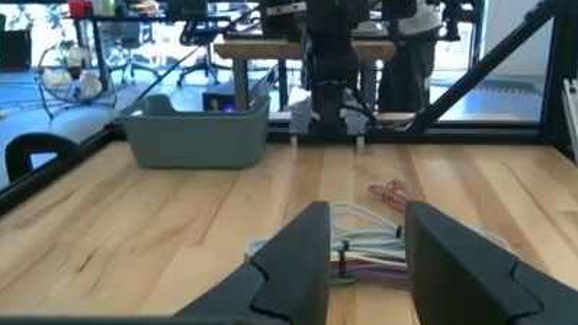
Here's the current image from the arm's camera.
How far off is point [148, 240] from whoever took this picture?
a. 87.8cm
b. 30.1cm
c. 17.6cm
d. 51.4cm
d
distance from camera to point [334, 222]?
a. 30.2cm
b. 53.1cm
b
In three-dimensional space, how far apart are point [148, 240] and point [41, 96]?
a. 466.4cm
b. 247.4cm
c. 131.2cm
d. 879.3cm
a
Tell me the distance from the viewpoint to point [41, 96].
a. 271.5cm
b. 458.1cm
b
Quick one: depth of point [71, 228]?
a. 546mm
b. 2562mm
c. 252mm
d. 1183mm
a
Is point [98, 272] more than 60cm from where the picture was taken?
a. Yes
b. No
b
